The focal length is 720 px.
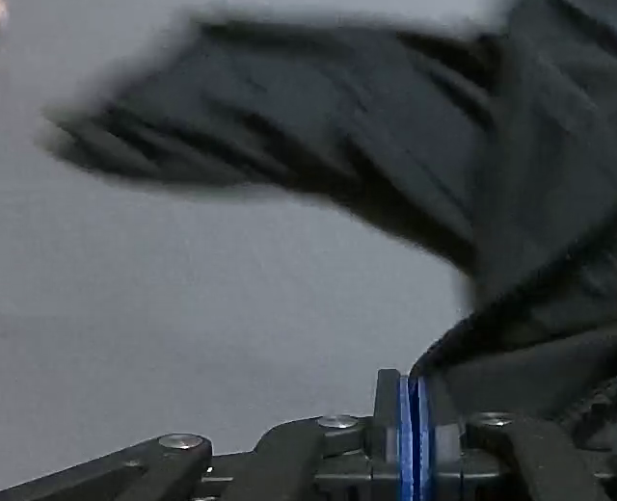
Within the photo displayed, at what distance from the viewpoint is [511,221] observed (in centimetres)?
23.3

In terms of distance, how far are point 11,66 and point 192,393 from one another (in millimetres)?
212

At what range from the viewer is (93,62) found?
0.32m

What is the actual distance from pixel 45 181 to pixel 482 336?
177 millimetres

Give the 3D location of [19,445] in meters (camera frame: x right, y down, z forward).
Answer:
(-0.084, 0.056, 0.191)

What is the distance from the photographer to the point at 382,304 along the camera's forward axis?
0.23 m

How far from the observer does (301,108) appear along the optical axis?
0.902 feet

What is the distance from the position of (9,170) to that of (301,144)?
0.12m

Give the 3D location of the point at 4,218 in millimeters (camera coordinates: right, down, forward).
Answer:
(-116, -11, 257)

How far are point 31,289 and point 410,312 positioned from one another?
0.417ft

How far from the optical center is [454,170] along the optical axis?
0.26m

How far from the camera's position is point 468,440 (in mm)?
109

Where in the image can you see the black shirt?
(567, 162)

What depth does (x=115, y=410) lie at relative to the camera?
20.0cm

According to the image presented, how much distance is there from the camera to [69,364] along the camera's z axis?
0.21m
